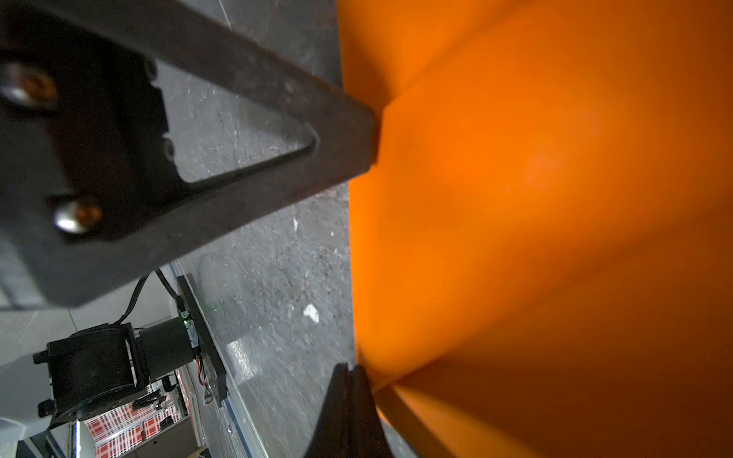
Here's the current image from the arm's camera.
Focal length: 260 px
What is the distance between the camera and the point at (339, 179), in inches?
around 2.5in

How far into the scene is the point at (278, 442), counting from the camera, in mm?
around 194mm

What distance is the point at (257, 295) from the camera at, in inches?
around 6.6in

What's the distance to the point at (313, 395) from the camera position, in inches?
around 5.2in

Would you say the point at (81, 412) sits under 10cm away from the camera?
no

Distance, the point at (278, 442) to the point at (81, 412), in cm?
around 22.9cm

